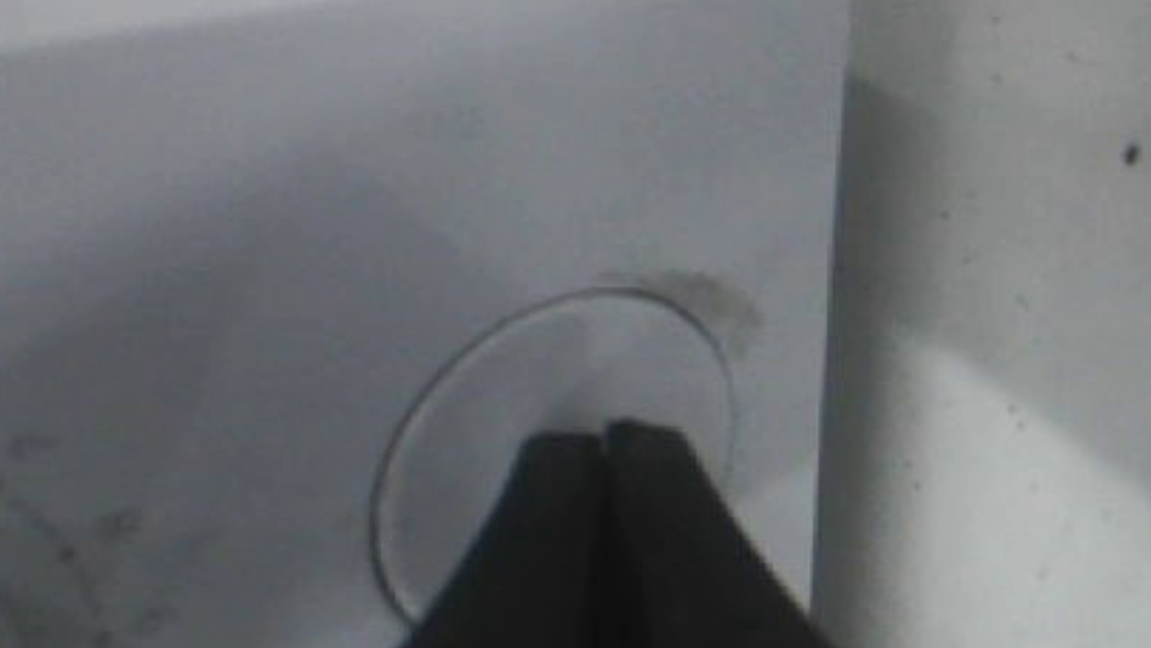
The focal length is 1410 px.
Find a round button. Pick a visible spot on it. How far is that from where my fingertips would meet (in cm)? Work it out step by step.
Where the fingertips would meet: pixel (599, 534), depth ~ 12.0 cm
Round button: pixel (515, 396), depth ~ 12.1 cm
Ahead = object depth - fingertip depth = 12.1 - 12.0 = 0.1 cm
Right of the fingertips ~ -0.7 cm
Down from the fingertips ~ -1.2 cm
Straight-line distance = sqrt(ahead**2 + right**2 + down**2) = sqrt(0.1**2 + (-0.7)**2 + (-1.2)**2) = 1.4 cm
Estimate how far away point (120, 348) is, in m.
0.103
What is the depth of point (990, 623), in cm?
15.2
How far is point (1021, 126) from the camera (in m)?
0.135
